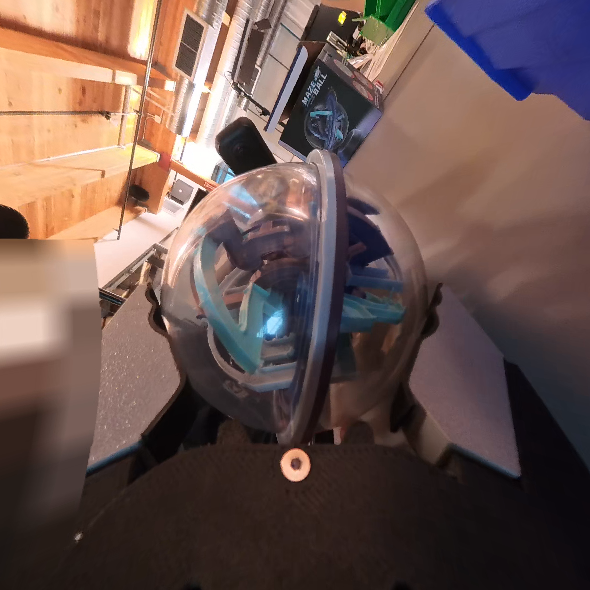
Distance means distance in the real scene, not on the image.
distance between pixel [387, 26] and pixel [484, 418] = 50.0 in
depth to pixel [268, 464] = 2.0 in
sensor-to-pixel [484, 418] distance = 2.5 in
